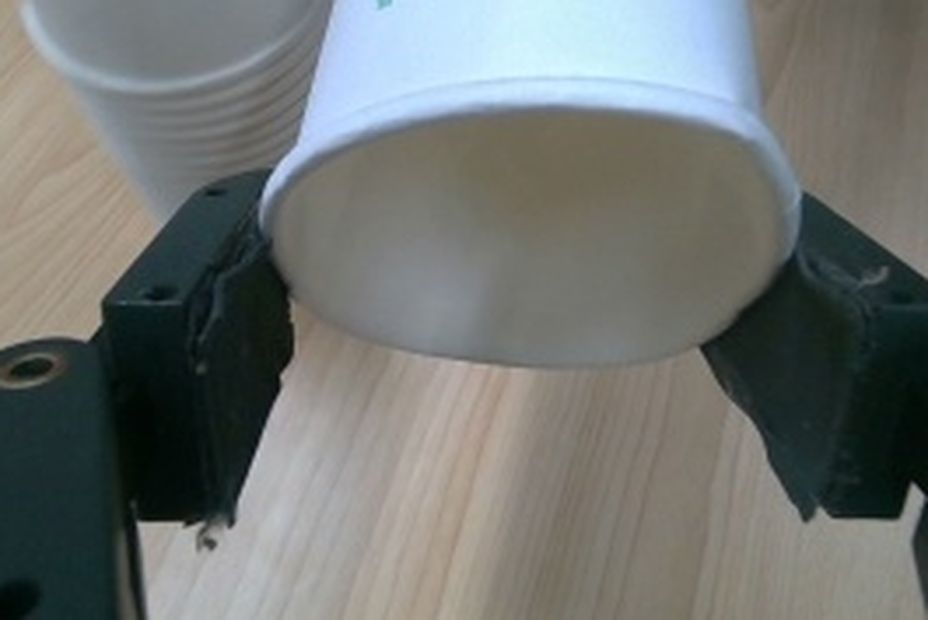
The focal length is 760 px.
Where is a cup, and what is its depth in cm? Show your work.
Location: (534, 194)
Edge pixels: (313, 92), (758, 92)
Span in pixels = 758 - 313 = 445 px
Physical span ~ 4.7 cm
Distance = focal length * physical span / span in pixels = 760 * 4.7 / 445 = 8.0 cm
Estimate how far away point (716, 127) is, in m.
0.073
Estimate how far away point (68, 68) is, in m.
0.168
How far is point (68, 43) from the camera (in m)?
0.163
